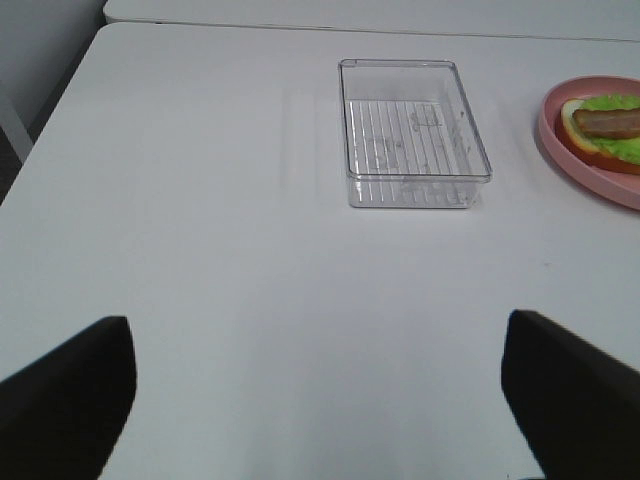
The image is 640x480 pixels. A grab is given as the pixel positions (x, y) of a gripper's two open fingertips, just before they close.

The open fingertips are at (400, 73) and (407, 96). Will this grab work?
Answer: Yes

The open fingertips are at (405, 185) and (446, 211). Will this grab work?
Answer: No

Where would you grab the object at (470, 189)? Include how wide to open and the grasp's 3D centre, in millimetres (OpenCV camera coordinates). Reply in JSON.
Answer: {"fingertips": [[438, 140], [491, 150]], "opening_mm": 55, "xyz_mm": [153, -76, 517]}

